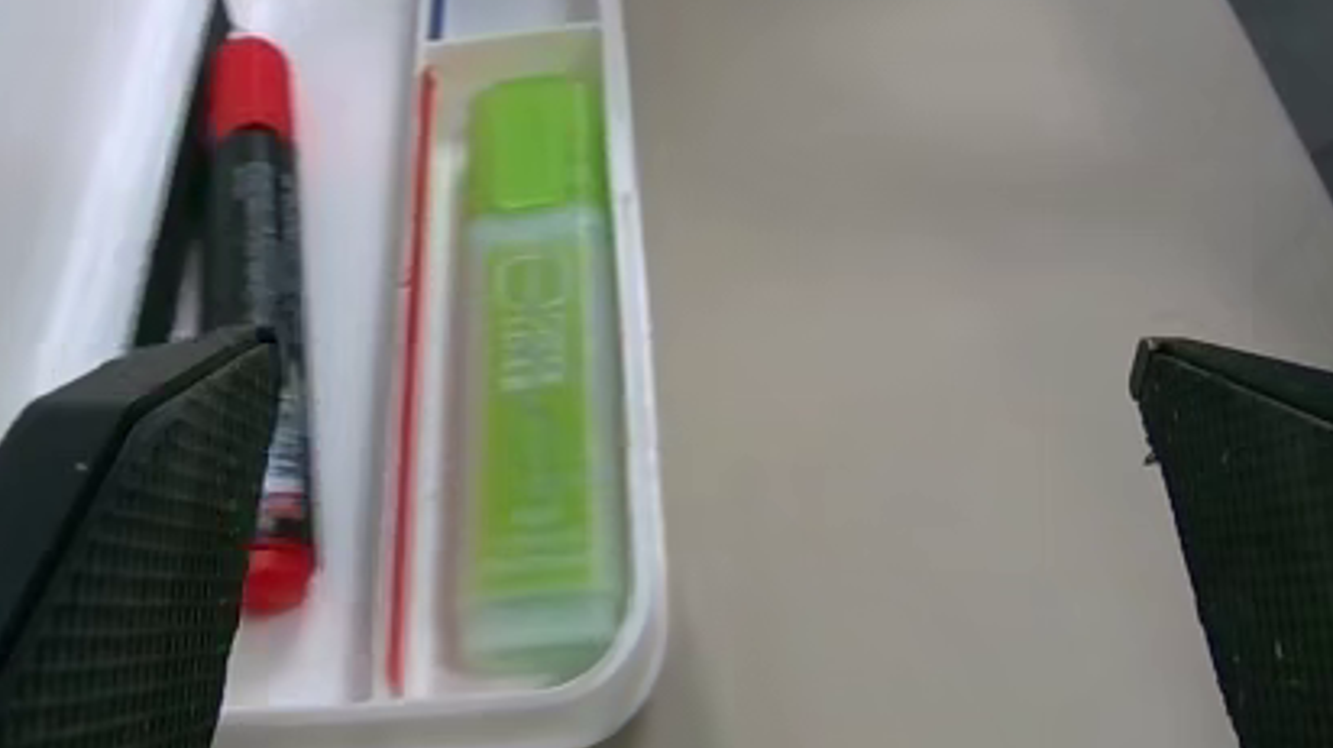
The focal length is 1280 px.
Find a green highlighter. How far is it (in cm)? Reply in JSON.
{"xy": [541, 568], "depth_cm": 18.3}
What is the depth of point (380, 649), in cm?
18.8
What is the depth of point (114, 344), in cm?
21.3
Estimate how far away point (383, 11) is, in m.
0.276
